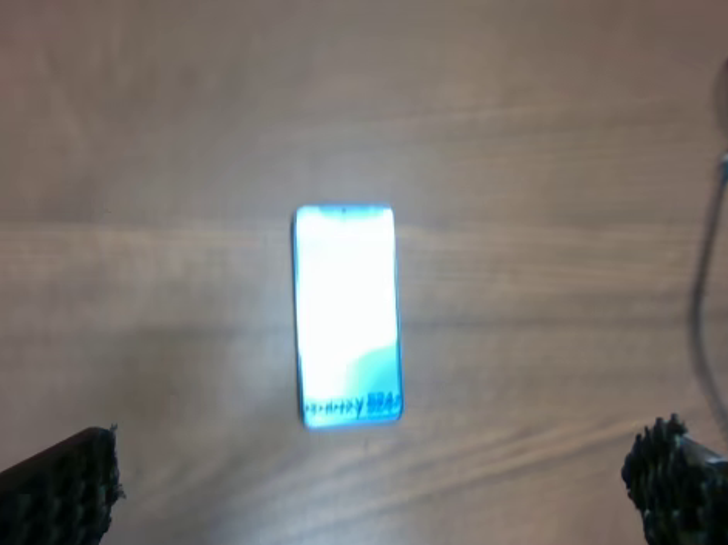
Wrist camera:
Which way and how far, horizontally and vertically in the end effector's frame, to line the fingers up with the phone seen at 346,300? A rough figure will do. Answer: Left 1 cm, then down 11 cm.
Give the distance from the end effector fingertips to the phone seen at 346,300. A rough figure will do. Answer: 28 cm.
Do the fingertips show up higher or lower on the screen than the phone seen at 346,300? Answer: Lower.
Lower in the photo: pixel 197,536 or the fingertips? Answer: Pixel 197,536.
